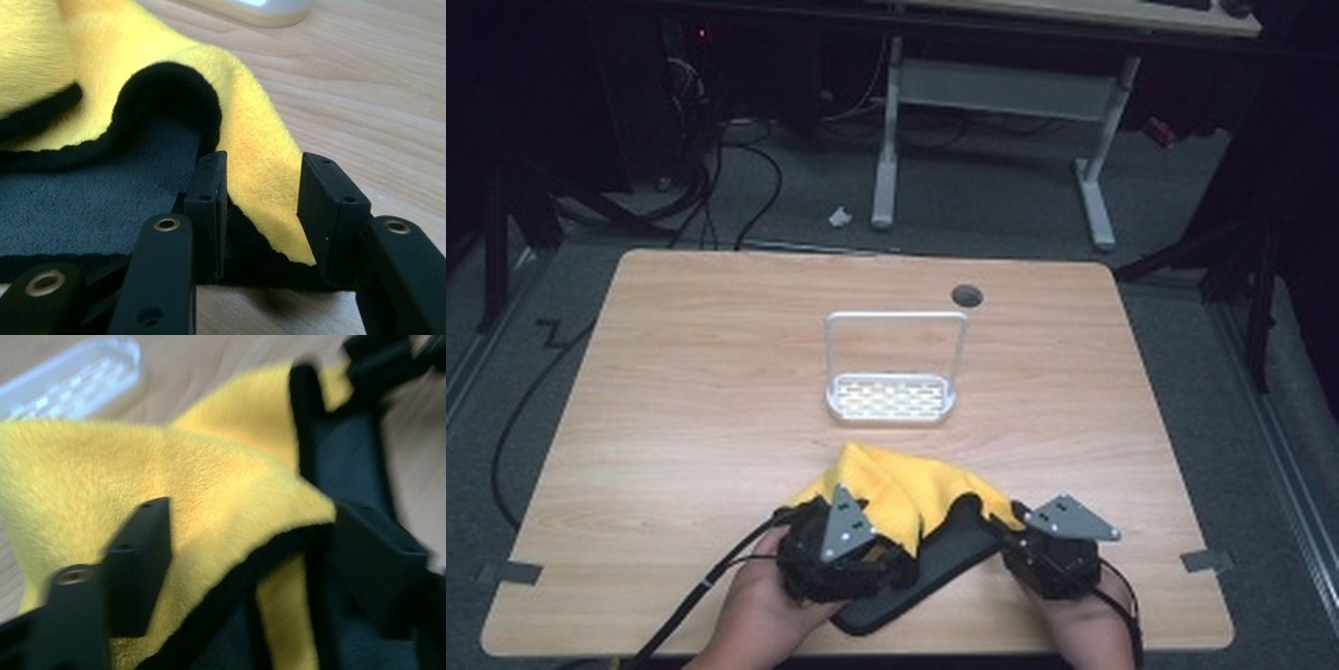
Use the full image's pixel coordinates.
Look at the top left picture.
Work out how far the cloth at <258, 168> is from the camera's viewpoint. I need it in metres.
The cloth at <258, 168> is at a depth of 0.110 m.

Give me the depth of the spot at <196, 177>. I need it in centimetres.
The spot at <196, 177> is at a depth of 8.2 cm.

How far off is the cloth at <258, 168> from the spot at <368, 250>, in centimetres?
The straight-line distance between the spot at <368, 250> and the cloth at <258, 168> is 5.2 cm.

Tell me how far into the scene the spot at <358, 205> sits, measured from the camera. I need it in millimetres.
Along the camera's viewing axis, the spot at <358, 205> is 70 mm out.

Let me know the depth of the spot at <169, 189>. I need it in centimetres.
The range from the camera to the spot at <169, 189> is 11.9 cm.

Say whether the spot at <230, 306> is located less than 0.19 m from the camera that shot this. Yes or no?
yes

